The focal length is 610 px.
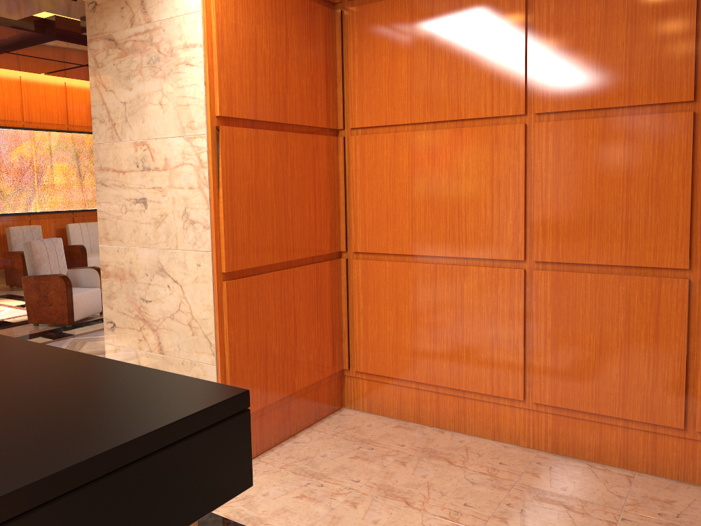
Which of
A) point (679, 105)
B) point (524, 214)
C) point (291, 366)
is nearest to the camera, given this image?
point (679, 105)

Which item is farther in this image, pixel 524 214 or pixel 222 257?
pixel 524 214

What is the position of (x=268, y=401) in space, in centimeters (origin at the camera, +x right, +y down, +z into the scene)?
(-47, 93, 345)

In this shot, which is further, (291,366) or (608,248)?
(291,366)

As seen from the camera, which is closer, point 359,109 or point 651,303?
point 651,303

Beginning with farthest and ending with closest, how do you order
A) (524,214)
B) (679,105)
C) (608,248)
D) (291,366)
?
(291,366) → (524,214) → (608,248) → (679,105)

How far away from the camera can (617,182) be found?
3068 millimetres

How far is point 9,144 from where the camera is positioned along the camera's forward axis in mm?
9936

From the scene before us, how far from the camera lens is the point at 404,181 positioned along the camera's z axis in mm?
3727

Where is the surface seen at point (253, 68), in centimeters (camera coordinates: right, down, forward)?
(-52, -92, 327)

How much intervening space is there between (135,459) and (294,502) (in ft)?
7.27

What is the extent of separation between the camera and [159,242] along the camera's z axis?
131 inches

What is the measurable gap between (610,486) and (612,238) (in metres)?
1.24

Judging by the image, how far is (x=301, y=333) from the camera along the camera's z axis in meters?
3.70

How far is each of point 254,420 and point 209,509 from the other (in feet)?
7.95

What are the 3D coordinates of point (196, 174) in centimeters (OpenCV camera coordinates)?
(-79, -33, 312)

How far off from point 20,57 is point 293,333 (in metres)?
6.64

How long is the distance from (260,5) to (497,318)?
2.19 m

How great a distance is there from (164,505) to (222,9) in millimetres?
2637

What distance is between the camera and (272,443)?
3.55m

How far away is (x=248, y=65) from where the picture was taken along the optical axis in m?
3.23

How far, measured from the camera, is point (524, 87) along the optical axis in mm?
3282

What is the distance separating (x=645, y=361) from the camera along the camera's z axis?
3070 millimetres
